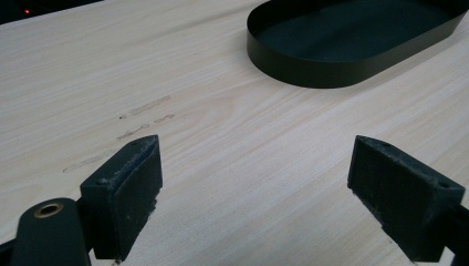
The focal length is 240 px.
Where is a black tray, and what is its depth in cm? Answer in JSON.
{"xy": [332, 67], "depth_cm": 22.7}
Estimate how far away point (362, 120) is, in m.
0.216
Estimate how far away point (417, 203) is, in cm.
6.8
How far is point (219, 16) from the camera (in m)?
0.357
